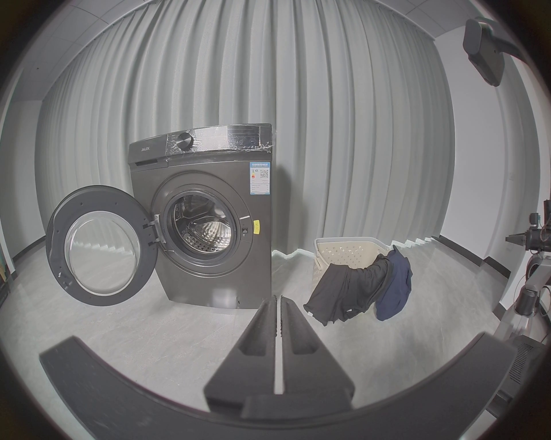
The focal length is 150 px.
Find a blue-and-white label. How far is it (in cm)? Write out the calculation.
Position in the image: (259, 170)
Edges: (259, 161), (259, 194)
Apparent size = 194 − 161 = 33 px
Real size ≈ 11.1 cm
Distance from the camera = focal length × real size ÷ apparent size = 150 × 11.1 ÷ 33 = 50.5 cm
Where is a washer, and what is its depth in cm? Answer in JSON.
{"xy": [196, 220], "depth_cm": 85.6}
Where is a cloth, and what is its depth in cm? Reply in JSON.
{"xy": [345, 292], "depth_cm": 50.6}
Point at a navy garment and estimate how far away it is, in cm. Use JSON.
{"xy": [391, 301], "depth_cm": 51.9}
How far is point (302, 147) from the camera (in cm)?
99.5
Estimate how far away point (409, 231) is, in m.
1.302
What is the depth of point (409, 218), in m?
1.207
